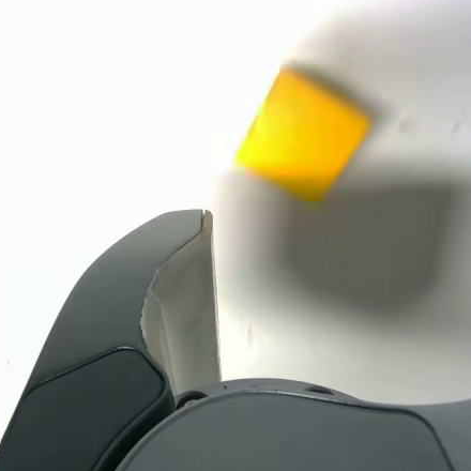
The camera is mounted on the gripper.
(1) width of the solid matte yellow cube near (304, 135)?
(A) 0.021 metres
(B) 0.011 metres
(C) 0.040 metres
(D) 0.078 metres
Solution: C
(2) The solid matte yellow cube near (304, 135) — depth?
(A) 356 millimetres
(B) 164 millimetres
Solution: B
